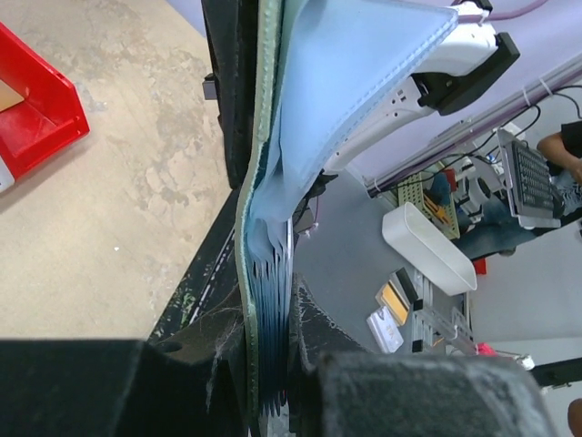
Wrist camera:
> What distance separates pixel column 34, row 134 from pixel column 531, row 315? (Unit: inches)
Around 120.6 inches, point to point.
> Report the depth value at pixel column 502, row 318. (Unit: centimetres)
That's 272.3 centimetres.
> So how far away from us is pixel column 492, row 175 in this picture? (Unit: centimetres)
About 87.9 centimetres from the camera.
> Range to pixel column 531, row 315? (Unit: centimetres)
Its depth is about 256.4 centimetres.
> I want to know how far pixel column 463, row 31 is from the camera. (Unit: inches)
I'd estimate 14.2 inches.
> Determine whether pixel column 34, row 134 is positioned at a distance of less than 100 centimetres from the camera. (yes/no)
yes
